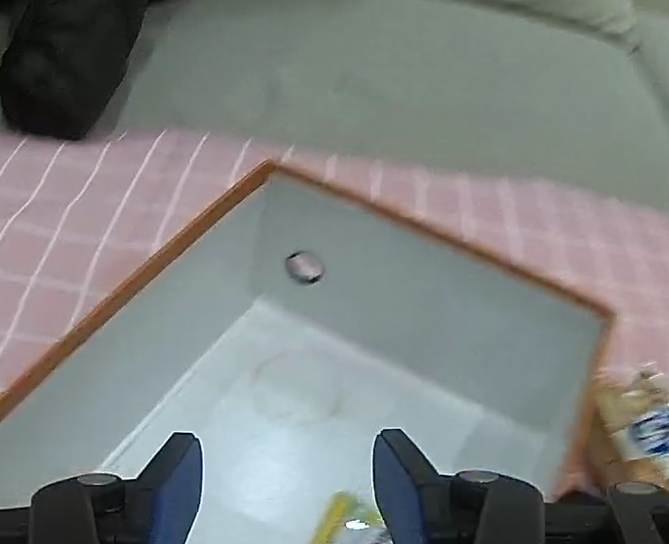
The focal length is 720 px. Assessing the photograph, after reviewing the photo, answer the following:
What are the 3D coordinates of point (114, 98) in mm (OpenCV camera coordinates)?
(-207, -166, 647)

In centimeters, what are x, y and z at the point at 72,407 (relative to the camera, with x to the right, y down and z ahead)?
(-12.1, 6.3, 31.6)

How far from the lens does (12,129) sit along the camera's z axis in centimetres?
59.1

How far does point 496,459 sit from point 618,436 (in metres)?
0.074

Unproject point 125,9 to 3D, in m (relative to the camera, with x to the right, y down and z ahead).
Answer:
(-0.187, -0.239, 0.603)

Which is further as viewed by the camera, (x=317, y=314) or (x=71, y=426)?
(x=317, y=314)

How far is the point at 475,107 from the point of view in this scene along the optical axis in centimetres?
70.8

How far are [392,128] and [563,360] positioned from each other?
34.3 cm

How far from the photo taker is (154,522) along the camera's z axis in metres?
0.103

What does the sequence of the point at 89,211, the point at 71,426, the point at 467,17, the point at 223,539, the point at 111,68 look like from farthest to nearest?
the point at 467,17, the point at 111,68, the point at 89,211, the point at 223,539, the point at 71,426

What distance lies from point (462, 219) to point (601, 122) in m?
0.282

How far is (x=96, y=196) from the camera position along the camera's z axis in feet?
1.749

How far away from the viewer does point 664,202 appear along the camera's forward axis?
672 millimetres

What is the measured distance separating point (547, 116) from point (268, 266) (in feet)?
1.351

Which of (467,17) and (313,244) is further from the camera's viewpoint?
(467,17)

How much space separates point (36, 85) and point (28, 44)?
45 mm

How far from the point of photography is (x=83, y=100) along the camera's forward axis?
1.886 feet

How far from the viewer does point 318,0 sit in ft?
2.734

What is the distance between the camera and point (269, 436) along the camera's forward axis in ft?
1.319

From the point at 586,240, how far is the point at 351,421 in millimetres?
284

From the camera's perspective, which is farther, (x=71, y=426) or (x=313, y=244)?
(x=313, y=244)

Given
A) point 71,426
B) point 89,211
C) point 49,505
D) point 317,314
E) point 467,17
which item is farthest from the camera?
point 467,17

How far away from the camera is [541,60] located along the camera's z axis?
2.652 feet
